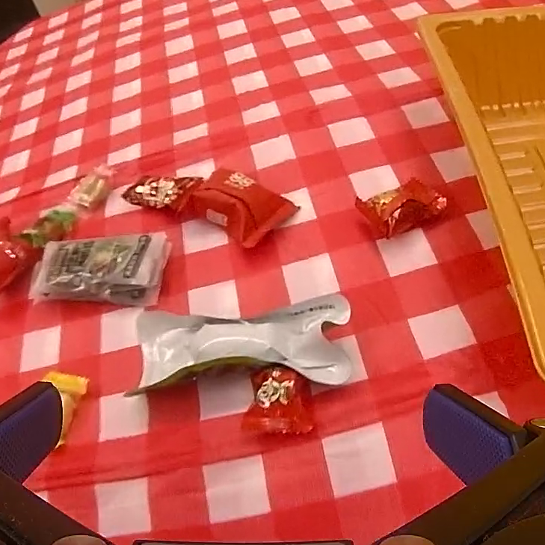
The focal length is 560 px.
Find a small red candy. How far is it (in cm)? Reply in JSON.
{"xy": [1, 254], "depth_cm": 34.7}
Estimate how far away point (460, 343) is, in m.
0.252
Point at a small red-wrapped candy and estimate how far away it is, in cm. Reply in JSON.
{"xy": [279, 410], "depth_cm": 24.0}
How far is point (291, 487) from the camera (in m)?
0.228
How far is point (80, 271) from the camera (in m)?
0.326
